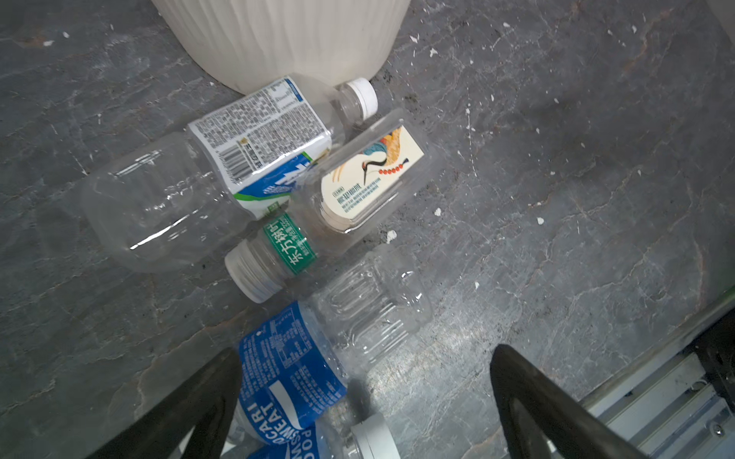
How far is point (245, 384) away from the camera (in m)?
0.138

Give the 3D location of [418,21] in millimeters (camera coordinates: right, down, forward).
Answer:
(58, -205, 287)

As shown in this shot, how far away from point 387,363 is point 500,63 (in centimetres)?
32.2

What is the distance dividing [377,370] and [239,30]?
0.804ft

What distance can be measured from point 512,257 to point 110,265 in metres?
0.336

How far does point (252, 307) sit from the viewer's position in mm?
201

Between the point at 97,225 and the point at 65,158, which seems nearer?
the point at 97,225

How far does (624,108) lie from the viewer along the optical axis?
0.320 m

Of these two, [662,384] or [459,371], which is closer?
[459,371]

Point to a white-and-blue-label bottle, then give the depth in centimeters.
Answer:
(255, 146), 16.0 centimeters

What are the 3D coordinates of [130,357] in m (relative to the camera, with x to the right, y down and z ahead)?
(-0.166, 0.092, 0.180)

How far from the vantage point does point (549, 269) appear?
0.837 feet

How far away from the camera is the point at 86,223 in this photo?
0.627 ft

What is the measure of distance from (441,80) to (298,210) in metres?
0.210

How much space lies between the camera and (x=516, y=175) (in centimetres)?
27.0

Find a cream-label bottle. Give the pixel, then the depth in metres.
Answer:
(370, 171), 0.175 metres

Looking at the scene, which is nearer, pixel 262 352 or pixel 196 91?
pixel 262 352

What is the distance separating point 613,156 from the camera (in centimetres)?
30.0

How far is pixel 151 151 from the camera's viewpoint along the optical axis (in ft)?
0.496
